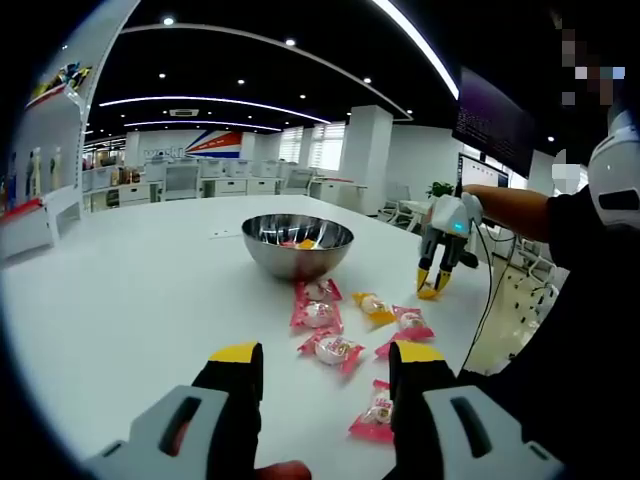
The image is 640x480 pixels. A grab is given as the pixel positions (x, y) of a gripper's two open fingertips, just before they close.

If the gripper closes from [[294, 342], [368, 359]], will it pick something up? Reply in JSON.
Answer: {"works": true}

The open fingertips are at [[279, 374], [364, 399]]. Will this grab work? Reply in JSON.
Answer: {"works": false, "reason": "misses"}

